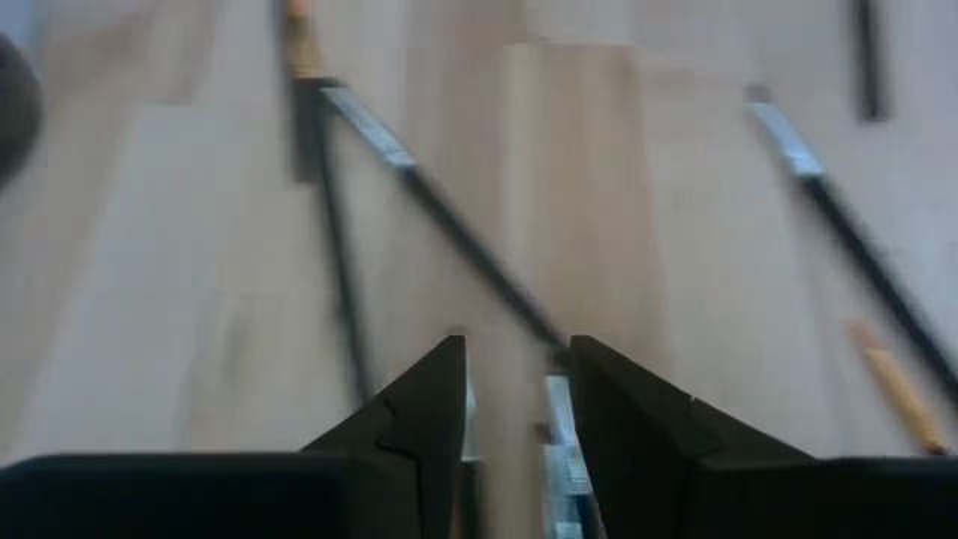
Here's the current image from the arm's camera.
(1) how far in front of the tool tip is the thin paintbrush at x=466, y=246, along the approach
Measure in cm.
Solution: Approx. 4.3 centimeters.
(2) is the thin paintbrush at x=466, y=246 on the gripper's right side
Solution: Nope.
